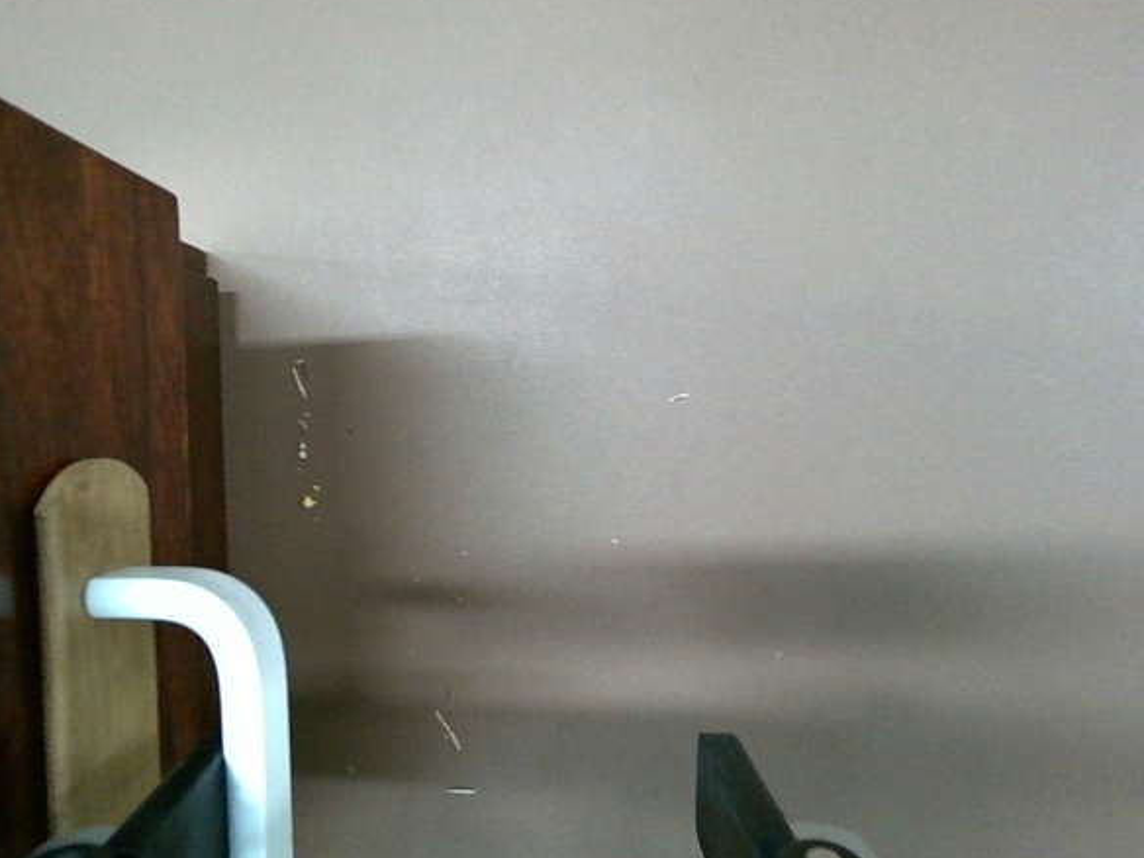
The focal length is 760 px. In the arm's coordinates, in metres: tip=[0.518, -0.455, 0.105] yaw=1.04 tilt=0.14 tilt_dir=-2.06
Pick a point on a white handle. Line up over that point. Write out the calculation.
White handle: at (253, 714)
Going straight down, the gripper lands at: (539, 607)
Gap right in the image ≈ -0.035 m
Gap up in the image ≈ 0.020 m (as if seen from straight overhead; perspective puts the point's pixel below the landing spot)
Image right, in the arm's axes = (cos(yaw), sin(yaw)) = (cos(1.04), sin(1.04)) = (0.506, 0.862)
Image up, in the arm's axes = (-sin(yaw), cos(yaw)) = (-0.862, 0.506)
Move = gap right × image right + gap up × image up = -0.035 × (0.506, 0.862) + 0.020 × (-0.862, 0.506) = (-0.035, -0.020) m
Target = tip + move = (0.518, -0.455) + (-0.035, -0.020) = (0.483, -0.475) m
Length of the move = √((-0.035)² + (-0.020)²) = 0.040 m
Lined up before moving (within 0.02 m)? 0.040 ≥ 0.02, so no
